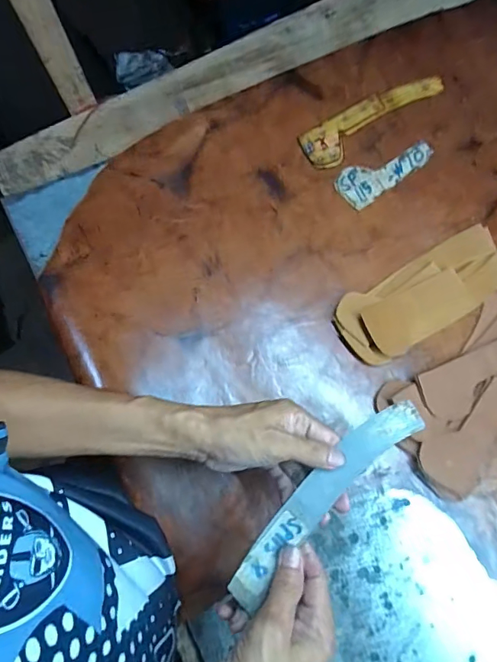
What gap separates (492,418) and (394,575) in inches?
7.63

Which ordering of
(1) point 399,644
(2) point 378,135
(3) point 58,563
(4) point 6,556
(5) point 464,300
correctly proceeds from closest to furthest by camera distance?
(4) point 6,556, (3) point 58,563, (1) point 399,644, (5) point 464,300, (2) point 378,135

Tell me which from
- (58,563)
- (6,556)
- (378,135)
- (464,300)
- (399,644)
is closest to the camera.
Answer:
(6,556)

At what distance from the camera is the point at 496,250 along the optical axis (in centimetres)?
51.8

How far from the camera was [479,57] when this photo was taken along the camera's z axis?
0.588 m

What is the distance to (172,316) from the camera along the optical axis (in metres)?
0.497

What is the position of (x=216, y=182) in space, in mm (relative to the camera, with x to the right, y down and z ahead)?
(-41, -185, 543)

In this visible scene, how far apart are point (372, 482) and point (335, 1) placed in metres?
0.630

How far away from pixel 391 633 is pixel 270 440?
25.5 cm

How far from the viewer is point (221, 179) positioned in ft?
1.786

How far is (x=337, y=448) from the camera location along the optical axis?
36.9cm

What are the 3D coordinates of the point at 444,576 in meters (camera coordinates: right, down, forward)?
(0.198, 0.249, 0.447)

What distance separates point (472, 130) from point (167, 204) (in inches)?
15.62

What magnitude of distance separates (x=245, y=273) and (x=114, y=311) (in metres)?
0.159

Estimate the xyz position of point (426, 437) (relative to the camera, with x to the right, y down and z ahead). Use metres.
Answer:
(0.186, 0.113, 0.465)

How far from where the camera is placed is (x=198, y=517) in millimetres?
438

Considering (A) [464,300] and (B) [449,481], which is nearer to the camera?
(B) [449,481]

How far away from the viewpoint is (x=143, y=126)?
0.573 metres

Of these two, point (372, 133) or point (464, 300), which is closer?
point (464, 300)

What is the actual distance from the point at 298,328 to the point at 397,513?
0.222 meters

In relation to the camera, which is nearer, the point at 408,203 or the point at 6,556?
the point at 6,556

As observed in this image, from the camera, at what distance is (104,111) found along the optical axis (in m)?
0.570

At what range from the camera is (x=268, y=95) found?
1.889 ft
